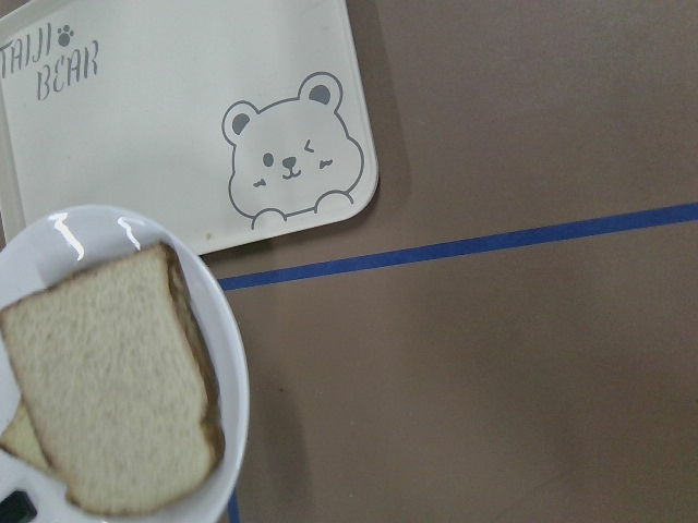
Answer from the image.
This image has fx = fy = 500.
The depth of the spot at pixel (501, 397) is 33.3 cm.
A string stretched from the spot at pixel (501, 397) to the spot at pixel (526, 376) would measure 2.2 cm.
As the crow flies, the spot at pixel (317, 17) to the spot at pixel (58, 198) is 29.3 cm.
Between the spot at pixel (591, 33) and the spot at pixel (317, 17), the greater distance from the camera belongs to the spot at pixel (317, 17).
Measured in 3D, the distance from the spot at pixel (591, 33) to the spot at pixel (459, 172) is 11.3 cm.
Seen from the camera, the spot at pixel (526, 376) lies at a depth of 32.7 cm.
